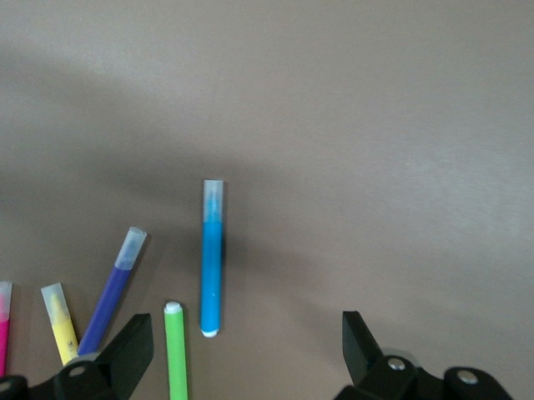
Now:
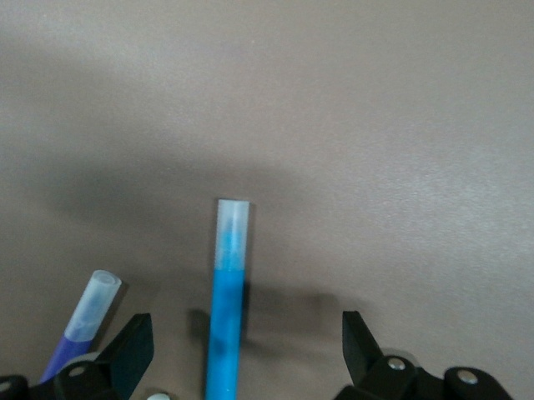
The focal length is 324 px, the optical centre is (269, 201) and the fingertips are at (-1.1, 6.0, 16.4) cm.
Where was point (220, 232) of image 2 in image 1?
[206, 201]
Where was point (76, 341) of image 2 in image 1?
[122, 269]
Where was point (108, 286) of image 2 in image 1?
[139, 235]
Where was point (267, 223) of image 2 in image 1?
[245, 197]
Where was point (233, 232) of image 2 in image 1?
[213, 200]
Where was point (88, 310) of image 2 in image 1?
[127, 250]
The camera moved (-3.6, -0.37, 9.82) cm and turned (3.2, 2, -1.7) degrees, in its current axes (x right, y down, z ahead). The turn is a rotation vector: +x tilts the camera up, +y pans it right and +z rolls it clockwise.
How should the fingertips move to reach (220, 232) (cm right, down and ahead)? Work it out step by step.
In image 1: (206, 201)
Lens distortion: small
With the camera's turn undone = (206, 201) rotated by (-3.2, -2, 1.7) degrees = (194, 217)
Shift in x = 194 - 220 = -26 px
Pixels from centre = 194 - 269 = -75 px
Depth = (focal length · move right - pixels from centre · move ahead) / shift = (324 · (-3.6) - (-75) · 9.82) / (-26) = (-1166.4 - (-736.5)) / (-26) = -429.9 / (-26) = 16.5 cm
Right of the camera = (x - centre x) · depth / focal length = (220 - 269) · 16.5 / 324 = -2.5 cm
Down from the camera = (y - centre y) · depth / focal length = (232 - 201) · 16.5 / 324 = 1.6 cm
Offset = (right, down, depth) - fingertips = (-2.5, 1.6, 16.5) - (-1.1, 6.0, 16.4) = (-1.4, -4.4, 0.1) cm
Would the fingertips close on that exact spot? no
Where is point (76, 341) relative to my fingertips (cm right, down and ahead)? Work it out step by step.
In image 1: (122, 269)
Lens distortion: small
With the camera's turn undone = (122, 269) rotated by (-3.2, -2, 1.7) degrees = (104, 285)
Shift in y = 285 - 341 = -56 px
Pixels from centre = 285 - 201 = 84 px
Depth = (focal length · move down - pixels from centre · move ahead) / shift = (324 · (-0.37) - 84 · 9.82) / (-56) = (-119.88 - 824.88) / (-56) = -944.76 / (-56) = 16.9 cm
Right of the camera ≈ -10.2 cm
Down from the camera ≈ 7.4 cm
Offset = (right, down, depth) - fingertips = (-10.2, 7.4, 16.9) - (-1.1, 6.0, 16.4) = (-9.1, 1.4, 0.5) cm
Would the fingertips close on that exact spot? no
